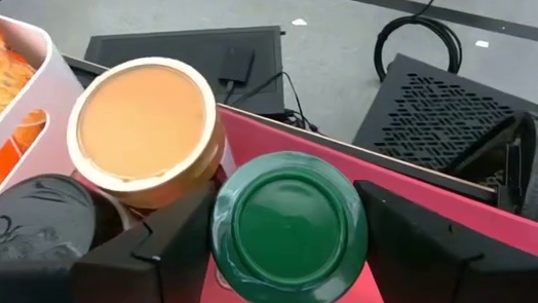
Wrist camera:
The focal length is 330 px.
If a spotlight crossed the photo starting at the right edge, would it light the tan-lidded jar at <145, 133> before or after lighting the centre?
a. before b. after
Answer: b. after
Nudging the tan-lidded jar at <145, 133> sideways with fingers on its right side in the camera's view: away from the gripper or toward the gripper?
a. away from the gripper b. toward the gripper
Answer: a. away from the gripper
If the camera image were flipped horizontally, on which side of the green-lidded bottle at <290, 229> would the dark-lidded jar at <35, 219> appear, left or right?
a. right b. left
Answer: a. right
